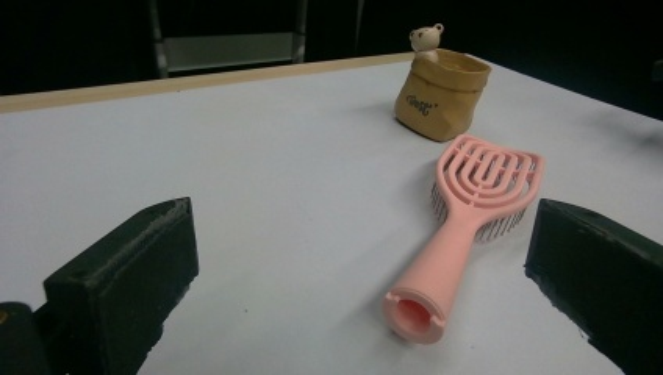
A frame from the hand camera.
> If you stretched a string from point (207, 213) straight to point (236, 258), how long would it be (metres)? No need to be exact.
0.05m.
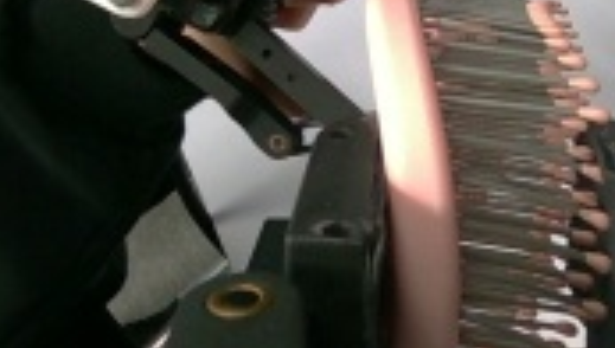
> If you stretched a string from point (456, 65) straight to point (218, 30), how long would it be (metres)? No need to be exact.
0.13m.
